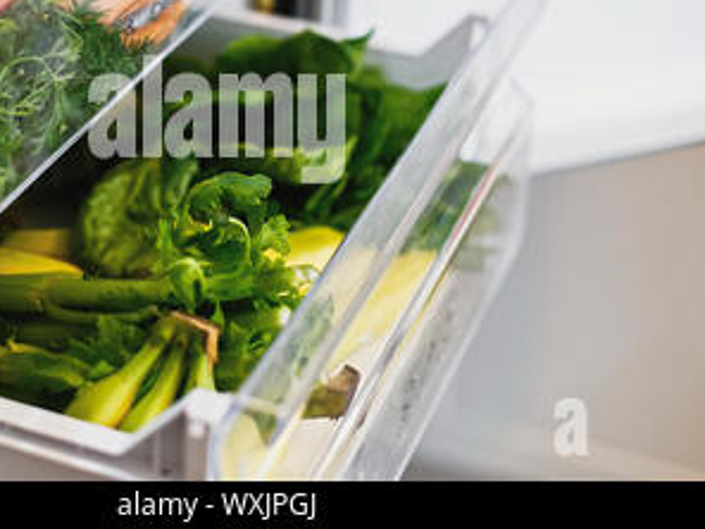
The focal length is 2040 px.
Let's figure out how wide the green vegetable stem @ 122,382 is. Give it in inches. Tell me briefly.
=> Somewhere near 0.7 inches.
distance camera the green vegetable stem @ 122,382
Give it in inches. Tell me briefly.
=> About 43.1 inches from the camera.
